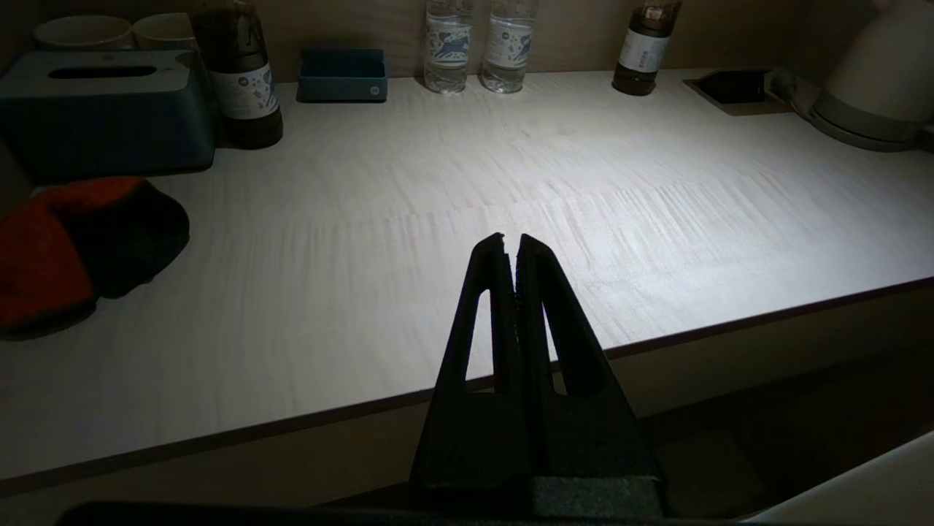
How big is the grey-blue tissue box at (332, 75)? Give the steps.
Physical span ~ 11.5 cm
Endpoints: (299, 75), (386, 75)
Apparent span = 386 - 299 = 87 px
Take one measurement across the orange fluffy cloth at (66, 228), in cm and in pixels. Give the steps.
Physical span ~ 8.8 cm
Endpoints: (45, 191), (106, 297)
Apparent span = sqrt((106 - 45)**2 + (297 - 191)**2) = 122 px
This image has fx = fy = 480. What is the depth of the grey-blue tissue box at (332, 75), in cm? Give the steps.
Distance = focal length * physical span / apparent span = 480 * 11.5 / 87 = 63.4 cm
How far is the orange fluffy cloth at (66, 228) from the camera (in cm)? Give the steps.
Distance = focal length * physical span / apparent span = 480 * 8.8 / 122 = 34.6 cm
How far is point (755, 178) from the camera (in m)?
0.601
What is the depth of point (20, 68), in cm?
43.7
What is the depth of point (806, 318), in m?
0.464
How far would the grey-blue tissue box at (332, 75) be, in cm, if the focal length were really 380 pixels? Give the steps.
Distance = focal length * physical span / apparent span = 380 * 11.5 / 87 = 50.2 cm
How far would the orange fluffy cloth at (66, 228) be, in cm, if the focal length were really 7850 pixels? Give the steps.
Distance = focal length * physical span / apparent span = 7850 * 8.8 / 122 = 566.2 cm
